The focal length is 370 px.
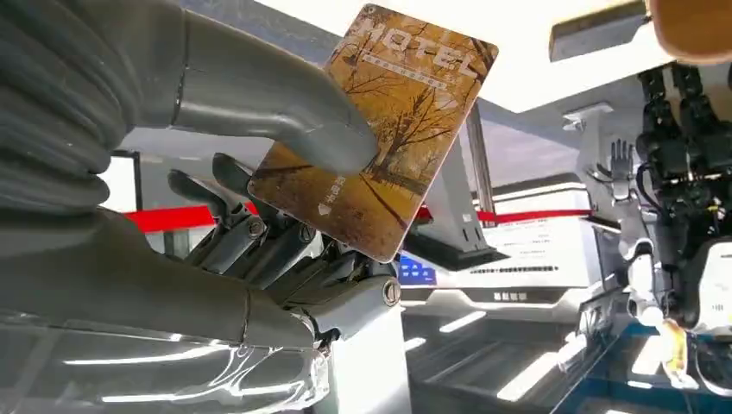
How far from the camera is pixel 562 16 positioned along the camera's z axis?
34.2 centimetres

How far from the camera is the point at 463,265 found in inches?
48.25

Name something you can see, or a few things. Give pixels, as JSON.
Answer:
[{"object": "brown card", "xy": [379, 128]}]

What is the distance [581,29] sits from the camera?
33.9 cm

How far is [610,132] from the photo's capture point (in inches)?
133.94

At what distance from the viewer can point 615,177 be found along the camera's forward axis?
1785 millimetres
